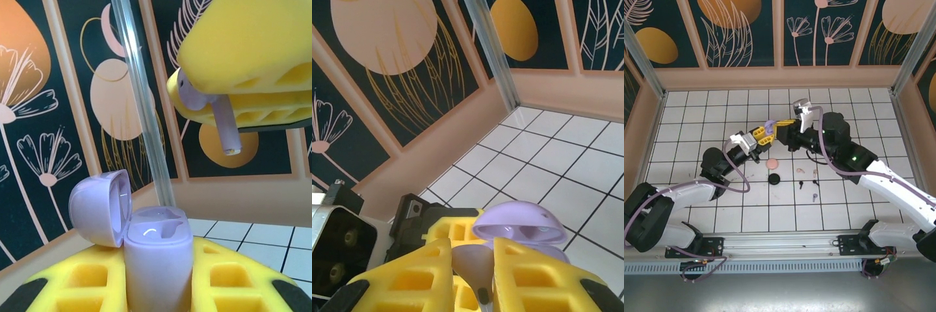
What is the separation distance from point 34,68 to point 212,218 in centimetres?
66.5

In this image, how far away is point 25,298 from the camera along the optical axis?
5.6 centimetres

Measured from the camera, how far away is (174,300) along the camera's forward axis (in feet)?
0.219

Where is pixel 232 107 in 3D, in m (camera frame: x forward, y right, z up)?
(0.087, 0.026, 0.017)

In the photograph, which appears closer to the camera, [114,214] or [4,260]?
[114,214]

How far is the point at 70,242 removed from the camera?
24.32 inches

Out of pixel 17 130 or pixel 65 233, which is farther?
pixel 65 233

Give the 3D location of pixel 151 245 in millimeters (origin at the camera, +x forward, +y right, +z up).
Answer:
(66, -1, -23)

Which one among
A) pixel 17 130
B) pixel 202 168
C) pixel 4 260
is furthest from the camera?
pixel 202 168

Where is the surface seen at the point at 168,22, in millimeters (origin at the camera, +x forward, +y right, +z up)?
(751, 37, 391)

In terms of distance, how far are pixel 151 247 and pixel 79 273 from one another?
0.021 metres

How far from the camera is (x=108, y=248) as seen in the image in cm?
7.6

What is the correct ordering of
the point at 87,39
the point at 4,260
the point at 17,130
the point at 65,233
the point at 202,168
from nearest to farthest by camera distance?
1. the point at 4,260
2. the point at 17,130
3. the point at 65,233
4. the point at 87,39
5. the point at 202,168

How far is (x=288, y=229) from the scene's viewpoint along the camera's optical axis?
61.2 centimetres

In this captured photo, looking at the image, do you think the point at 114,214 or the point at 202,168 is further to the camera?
the point at 202,168

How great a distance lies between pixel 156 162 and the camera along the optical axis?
886mm

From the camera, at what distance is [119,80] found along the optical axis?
2.634ft

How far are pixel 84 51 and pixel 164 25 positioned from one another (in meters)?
0.250

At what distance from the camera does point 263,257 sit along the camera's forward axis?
0.532 m

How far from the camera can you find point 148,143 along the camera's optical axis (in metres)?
0.878

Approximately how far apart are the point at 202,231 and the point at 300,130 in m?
0.359

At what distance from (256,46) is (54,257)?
63.4cm

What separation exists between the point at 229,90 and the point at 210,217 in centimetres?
81.3
